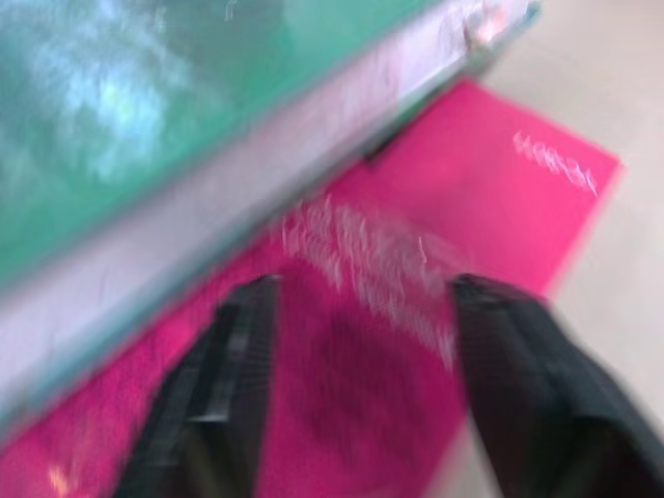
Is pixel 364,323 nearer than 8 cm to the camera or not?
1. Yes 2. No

2.

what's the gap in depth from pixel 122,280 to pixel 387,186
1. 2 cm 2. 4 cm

2.

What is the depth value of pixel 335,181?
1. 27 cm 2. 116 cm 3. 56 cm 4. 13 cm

4.

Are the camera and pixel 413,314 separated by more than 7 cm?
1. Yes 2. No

1.

